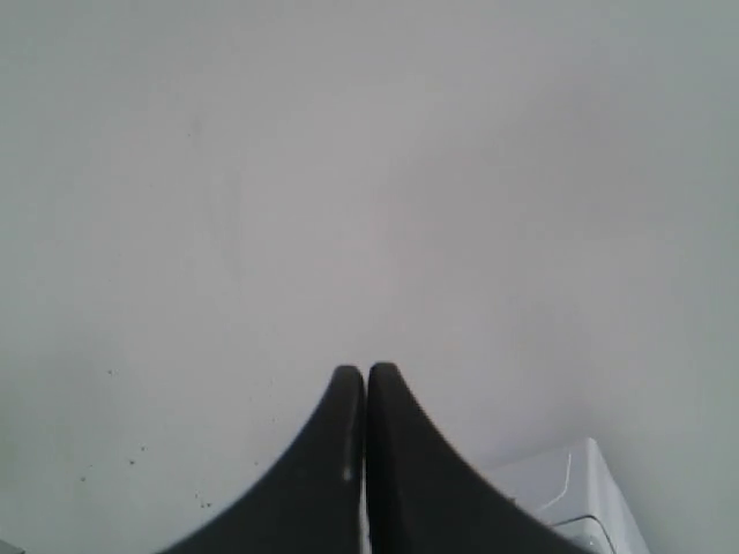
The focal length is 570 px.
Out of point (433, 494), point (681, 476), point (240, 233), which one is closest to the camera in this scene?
point (433, 494)

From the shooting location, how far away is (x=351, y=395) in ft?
0.328

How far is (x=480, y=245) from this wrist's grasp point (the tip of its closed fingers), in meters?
0.558

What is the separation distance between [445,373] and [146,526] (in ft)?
1.567

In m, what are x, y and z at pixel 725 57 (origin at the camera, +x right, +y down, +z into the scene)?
(0.371, -0.203, 0.593)

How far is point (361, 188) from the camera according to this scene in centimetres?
70.8

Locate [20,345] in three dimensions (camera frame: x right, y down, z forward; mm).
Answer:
(-524, 139, 867)

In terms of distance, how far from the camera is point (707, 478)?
1.902 feet

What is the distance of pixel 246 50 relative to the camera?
0.771m

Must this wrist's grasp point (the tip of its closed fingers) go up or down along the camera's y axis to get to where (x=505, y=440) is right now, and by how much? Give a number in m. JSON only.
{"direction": "down", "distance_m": 0.178}

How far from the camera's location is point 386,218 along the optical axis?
697mm

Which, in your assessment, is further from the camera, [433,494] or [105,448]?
[105,448]

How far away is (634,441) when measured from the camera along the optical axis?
0.601 metres

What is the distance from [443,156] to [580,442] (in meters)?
0.345

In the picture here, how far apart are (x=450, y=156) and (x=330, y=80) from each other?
188 millimetres

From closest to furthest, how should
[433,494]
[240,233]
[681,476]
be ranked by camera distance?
[433,494]
[681,476]
[240,233]

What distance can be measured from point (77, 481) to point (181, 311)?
0.305m

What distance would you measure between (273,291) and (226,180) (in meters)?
0.164

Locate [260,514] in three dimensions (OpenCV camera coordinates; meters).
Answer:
(-0.012, 0.030, 0.066)

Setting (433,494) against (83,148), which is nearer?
(433,494)

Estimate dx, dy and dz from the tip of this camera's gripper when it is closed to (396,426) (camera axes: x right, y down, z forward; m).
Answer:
(0.005, -0.005, -0.031)

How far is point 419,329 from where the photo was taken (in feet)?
2.224

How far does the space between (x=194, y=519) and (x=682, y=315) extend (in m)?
0.651

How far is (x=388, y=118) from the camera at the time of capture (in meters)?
0.700

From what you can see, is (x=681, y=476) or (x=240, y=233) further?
(x=240, y=233)

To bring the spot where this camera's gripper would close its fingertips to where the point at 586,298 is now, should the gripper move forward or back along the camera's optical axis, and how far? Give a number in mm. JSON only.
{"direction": "forward", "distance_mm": 503}

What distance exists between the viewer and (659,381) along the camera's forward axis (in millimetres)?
596
